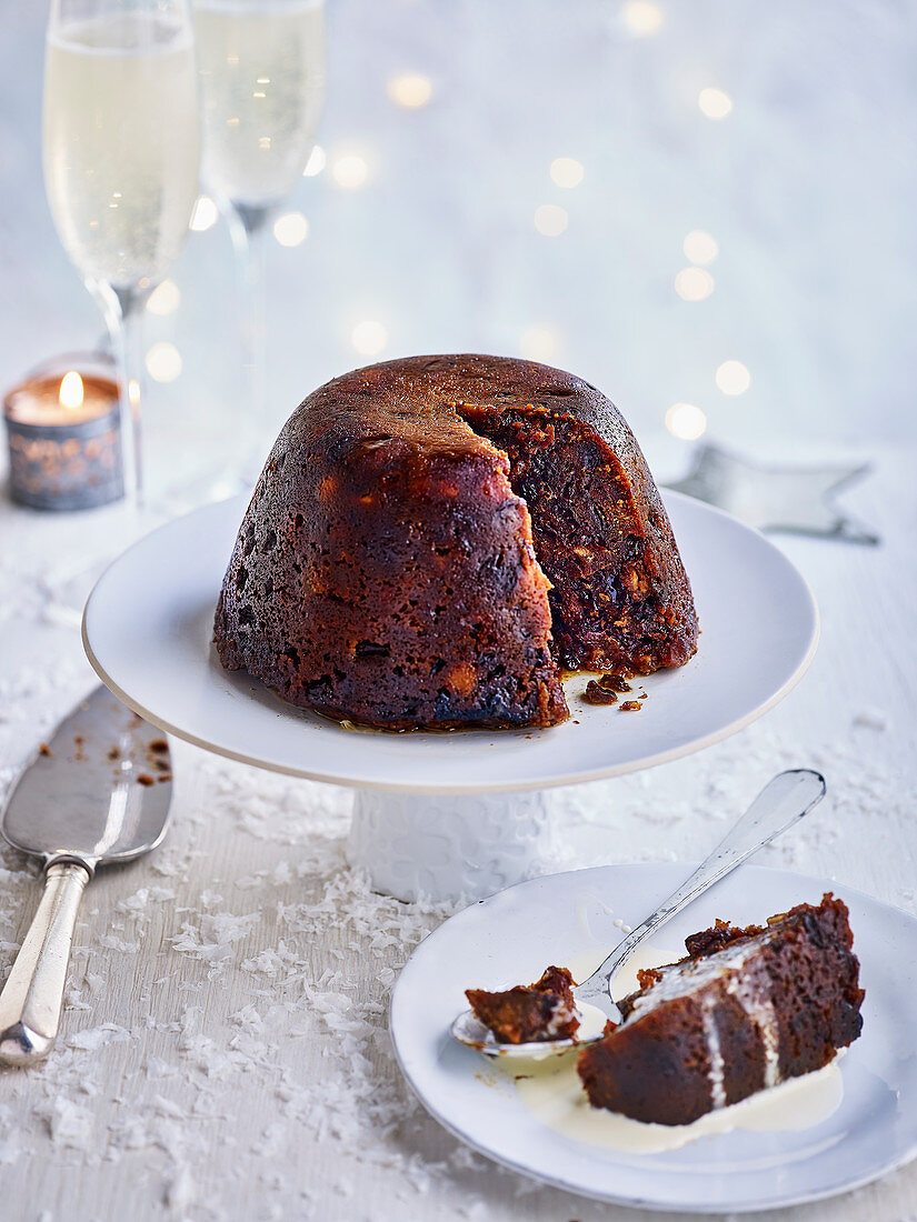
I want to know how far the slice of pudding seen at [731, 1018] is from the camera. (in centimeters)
About 57.9 centimeters.
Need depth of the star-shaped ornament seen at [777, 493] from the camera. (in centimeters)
The camera is 99.9 centimeters from the star-shaped ornament seen at [777, 493].
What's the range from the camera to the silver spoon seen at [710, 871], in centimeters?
It's 65.6 centimeters away.
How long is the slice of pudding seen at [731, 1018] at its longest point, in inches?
It's about 3.3 inches long.
